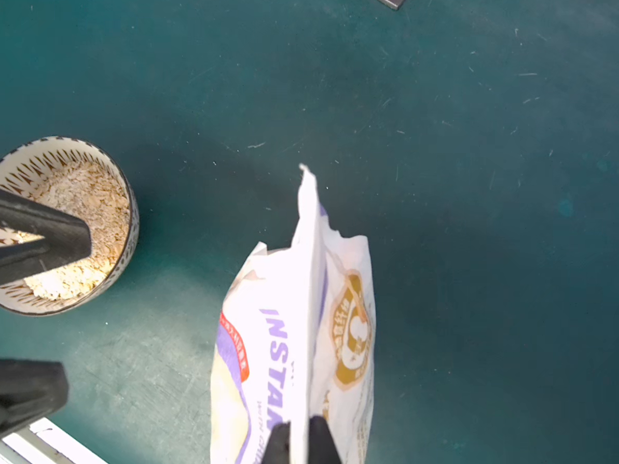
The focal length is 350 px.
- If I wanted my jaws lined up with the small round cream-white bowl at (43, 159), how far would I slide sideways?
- Left 181 mm
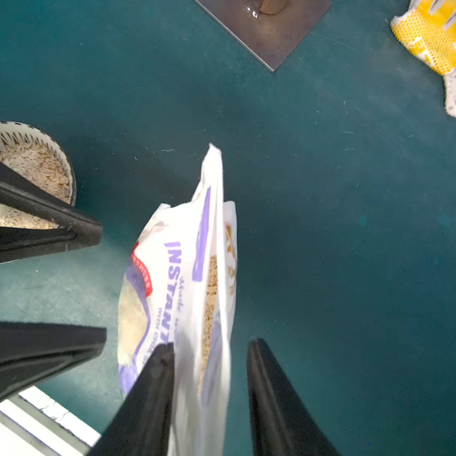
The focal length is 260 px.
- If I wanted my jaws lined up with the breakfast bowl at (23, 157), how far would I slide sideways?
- Left 164 mm
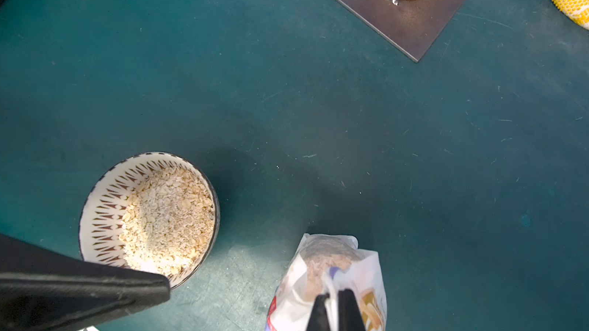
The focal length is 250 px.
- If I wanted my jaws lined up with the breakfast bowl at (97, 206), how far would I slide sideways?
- Left 202 mm
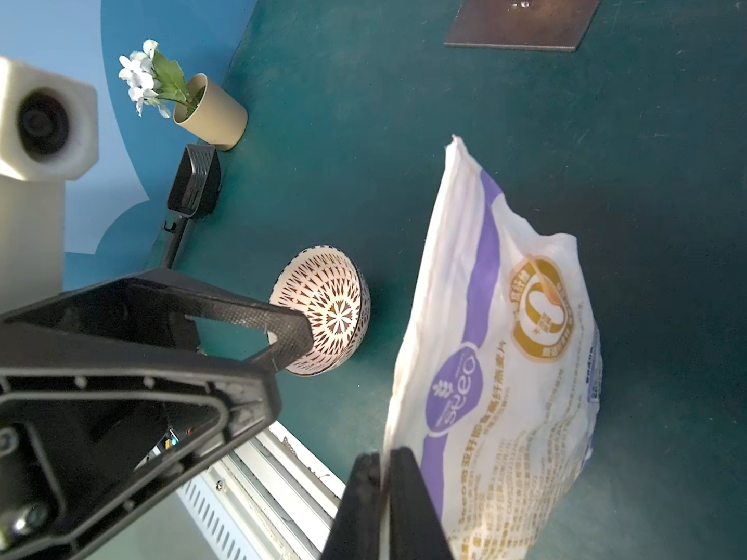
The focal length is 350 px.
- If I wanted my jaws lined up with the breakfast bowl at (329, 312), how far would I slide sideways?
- Left 47 mm
